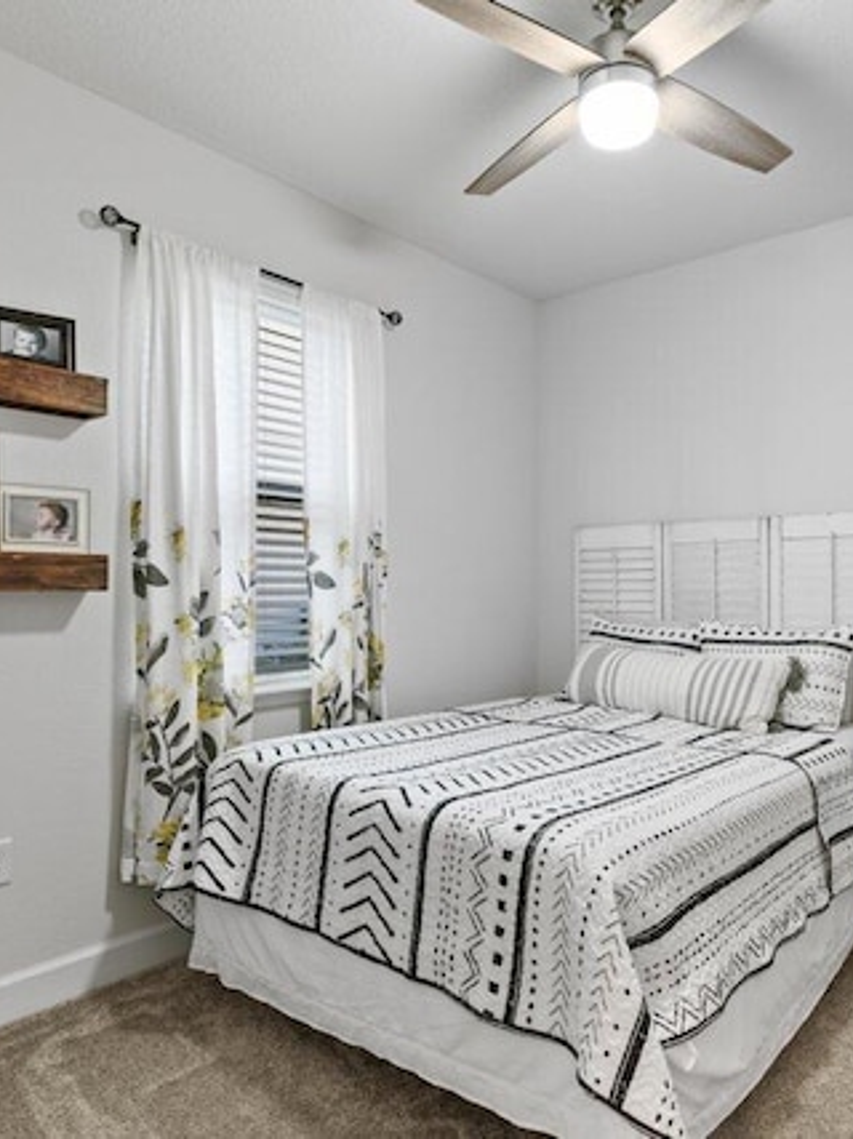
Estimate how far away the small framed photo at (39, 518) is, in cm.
231.2
